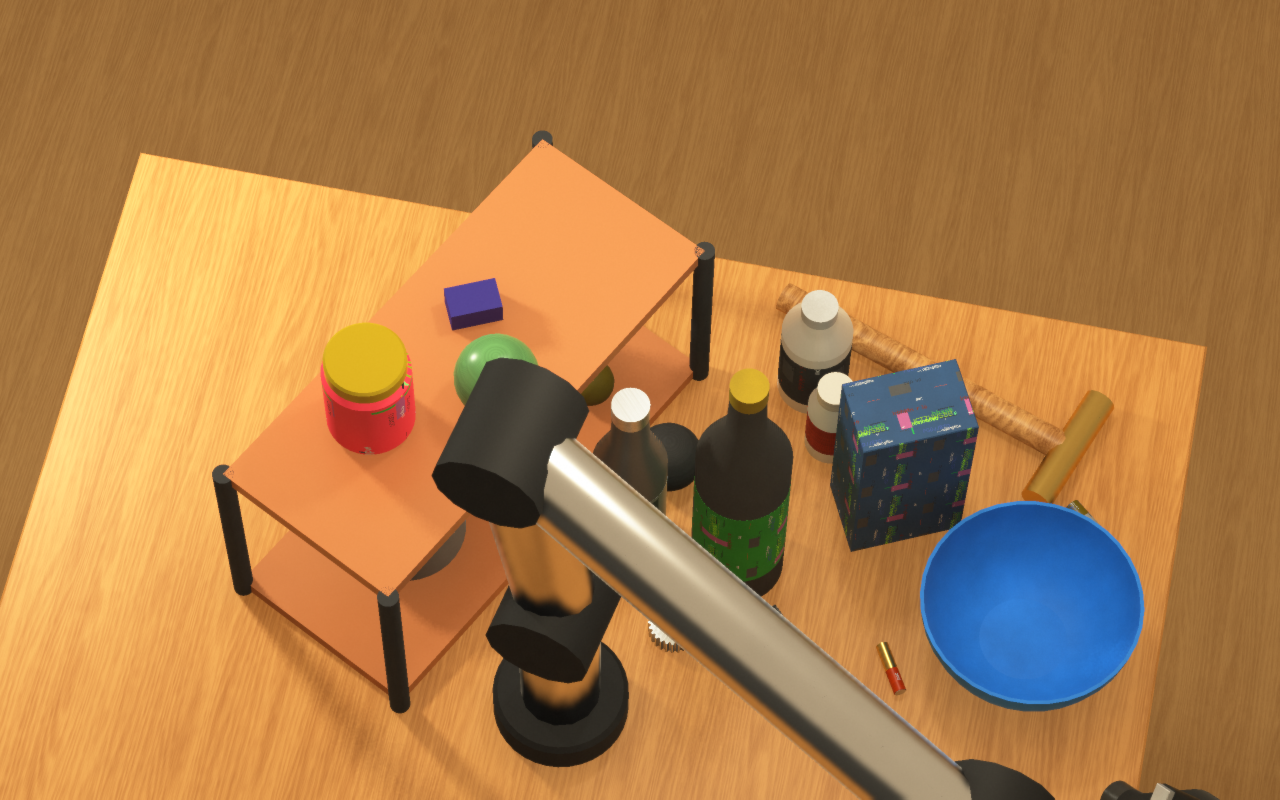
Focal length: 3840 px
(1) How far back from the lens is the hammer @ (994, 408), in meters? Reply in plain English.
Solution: The camera is 3.19 m from the hammer @ (994, 408).
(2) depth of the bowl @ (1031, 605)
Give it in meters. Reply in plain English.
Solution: It's about 3.12 m away.
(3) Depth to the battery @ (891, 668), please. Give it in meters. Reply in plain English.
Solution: Around 3.09 m.
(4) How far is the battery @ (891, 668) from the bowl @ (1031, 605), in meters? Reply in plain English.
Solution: My estimate is 0.13 m.
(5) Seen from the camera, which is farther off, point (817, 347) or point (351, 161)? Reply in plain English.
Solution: Point (351, 161), it's more distant.
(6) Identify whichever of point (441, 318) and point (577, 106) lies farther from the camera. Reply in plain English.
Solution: Point (577, 106).
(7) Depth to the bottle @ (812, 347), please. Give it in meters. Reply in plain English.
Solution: It's roughly 3.12 m from the lens.
